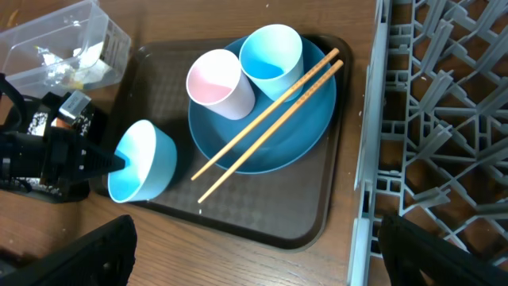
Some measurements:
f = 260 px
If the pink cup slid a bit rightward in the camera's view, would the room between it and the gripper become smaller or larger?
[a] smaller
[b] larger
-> a
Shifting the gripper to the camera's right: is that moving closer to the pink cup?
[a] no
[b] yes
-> a
